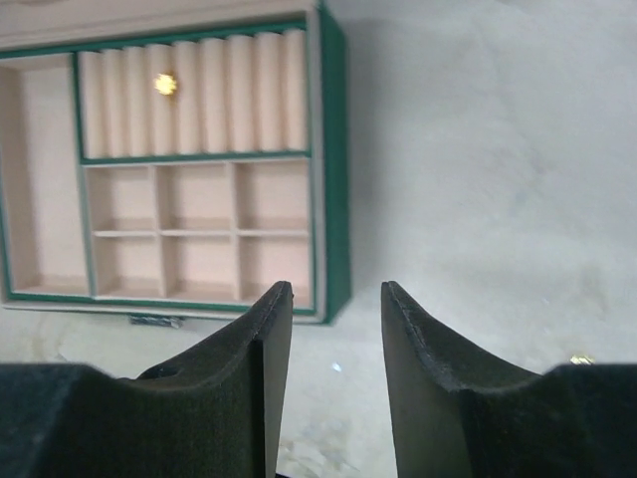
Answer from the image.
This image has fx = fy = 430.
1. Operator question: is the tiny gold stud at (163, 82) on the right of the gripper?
Nope
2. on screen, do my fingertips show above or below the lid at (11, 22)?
Below
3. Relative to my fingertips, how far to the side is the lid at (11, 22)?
Left: 19.5 cm
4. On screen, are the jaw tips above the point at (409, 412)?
Yep
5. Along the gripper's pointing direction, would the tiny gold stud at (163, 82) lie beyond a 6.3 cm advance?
Yep
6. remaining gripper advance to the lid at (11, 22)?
18.3 cm
